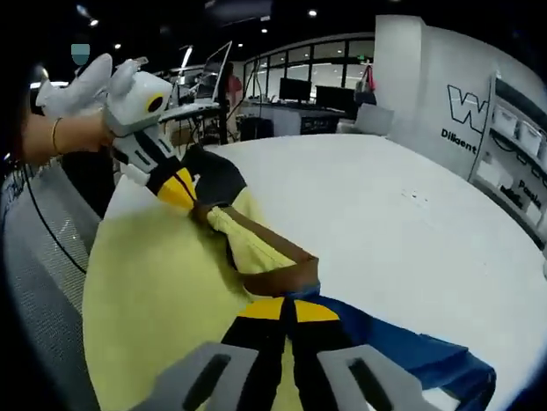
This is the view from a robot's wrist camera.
From the camera's viewpoint, the farther of point <363, 289> and the blue sleeve at <397, 351> is point <363, 289>.
Between the table at <389, 223> and the black sleeve at <215, 175>, the one lying at greater depth is the black sleeve.
The straight-line distance between point <197, 333> and the table at <389, 223> is 28.1 cm.
